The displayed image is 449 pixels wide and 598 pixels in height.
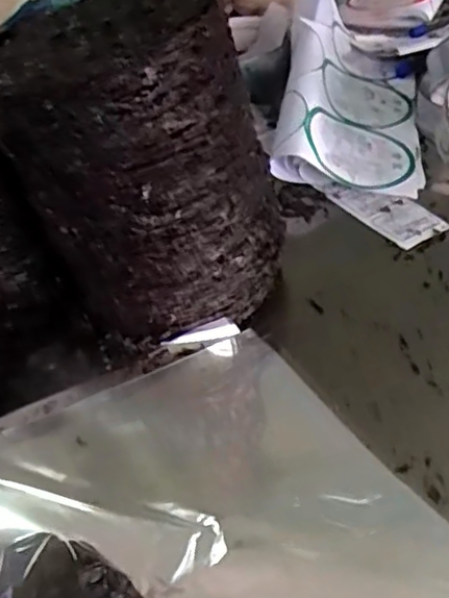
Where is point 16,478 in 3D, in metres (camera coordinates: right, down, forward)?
(-0.163, 0.141, 0.533)

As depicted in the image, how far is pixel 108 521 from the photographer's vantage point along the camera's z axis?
494 mm

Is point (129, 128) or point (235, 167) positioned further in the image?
point (235, 167)

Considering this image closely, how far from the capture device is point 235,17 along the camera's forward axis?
1.22m

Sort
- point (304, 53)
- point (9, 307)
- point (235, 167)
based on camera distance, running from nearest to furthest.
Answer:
point (235, 167) → point (9, 307) → point (304, 53)

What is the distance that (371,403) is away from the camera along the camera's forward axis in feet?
1.87

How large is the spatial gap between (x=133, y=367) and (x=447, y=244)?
36.5 cm

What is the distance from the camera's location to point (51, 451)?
552 millimetres

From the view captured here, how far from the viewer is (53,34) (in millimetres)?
589

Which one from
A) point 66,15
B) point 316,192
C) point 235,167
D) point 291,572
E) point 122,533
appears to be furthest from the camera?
point 316,192

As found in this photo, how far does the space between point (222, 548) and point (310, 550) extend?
0.196 ft

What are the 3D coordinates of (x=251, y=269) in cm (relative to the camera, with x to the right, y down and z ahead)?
(2.5, -2.7, 62.1)

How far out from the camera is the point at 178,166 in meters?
0.53

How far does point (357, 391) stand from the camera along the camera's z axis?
1.897 ft

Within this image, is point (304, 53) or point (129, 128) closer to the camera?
point (129, 128)

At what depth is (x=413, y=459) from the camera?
0.53 m

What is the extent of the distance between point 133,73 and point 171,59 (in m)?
0.03

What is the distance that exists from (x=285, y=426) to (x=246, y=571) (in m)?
0.13

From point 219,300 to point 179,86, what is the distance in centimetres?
20.4

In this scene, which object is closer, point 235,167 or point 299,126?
point 235,167

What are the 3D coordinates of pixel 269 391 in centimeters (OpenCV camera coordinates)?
(3.9, 8.0, 58.5)

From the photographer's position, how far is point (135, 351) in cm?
64.2

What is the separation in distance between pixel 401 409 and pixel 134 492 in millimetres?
229
